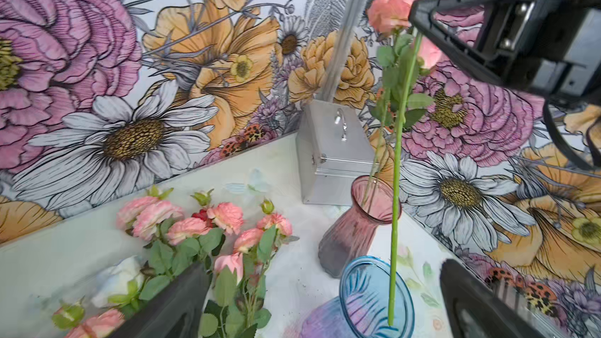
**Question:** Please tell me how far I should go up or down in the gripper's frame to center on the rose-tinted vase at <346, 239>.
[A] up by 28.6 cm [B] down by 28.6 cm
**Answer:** [B] down by 28.6 cm

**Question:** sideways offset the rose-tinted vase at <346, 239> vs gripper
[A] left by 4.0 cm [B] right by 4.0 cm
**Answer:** [B] right by 4.0 cm

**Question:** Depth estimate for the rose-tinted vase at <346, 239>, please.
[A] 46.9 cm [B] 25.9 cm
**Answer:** [A] 46.9 cm

